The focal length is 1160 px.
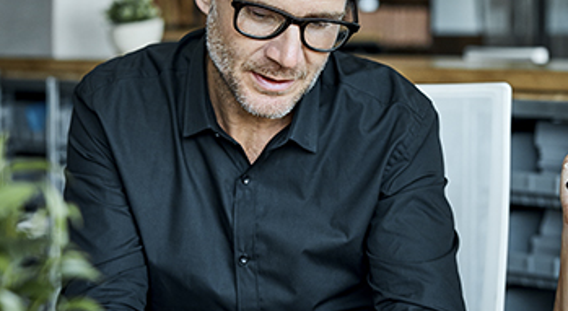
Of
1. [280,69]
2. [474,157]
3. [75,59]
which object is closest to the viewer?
[280,69]

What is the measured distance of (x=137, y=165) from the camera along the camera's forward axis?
5.60 feet

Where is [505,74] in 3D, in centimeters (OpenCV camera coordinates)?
(54, -20, 277)

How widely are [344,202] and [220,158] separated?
0.63 ft

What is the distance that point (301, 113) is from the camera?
1674 mm

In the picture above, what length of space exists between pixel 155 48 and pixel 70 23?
2935mm

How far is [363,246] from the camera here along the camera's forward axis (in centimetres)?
166

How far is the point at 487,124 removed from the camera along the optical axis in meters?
1.88

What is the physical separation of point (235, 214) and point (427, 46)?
27.4 feet

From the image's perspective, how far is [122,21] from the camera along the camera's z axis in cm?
431

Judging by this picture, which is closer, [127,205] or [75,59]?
[127,205]

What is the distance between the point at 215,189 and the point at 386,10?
8.15 meters

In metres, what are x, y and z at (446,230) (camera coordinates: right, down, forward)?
(0.23, 0.11, 1.66)

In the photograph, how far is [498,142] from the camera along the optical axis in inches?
73.0

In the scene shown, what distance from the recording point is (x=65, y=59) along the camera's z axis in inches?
168

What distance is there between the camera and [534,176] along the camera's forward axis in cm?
273

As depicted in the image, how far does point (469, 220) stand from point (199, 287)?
1.59ft

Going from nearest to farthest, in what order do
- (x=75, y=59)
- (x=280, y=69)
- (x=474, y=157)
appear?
(x=280, y=69) < (x=474, y=157) < (x=75, y=59)

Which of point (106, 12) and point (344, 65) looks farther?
point (106, 12)

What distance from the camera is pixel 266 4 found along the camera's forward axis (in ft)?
5.15

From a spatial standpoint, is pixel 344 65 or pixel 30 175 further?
pixel 30 175

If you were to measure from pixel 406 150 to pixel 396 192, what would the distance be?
7 centimetres

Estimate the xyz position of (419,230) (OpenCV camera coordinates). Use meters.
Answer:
(0.19, 0.11, 1.62)
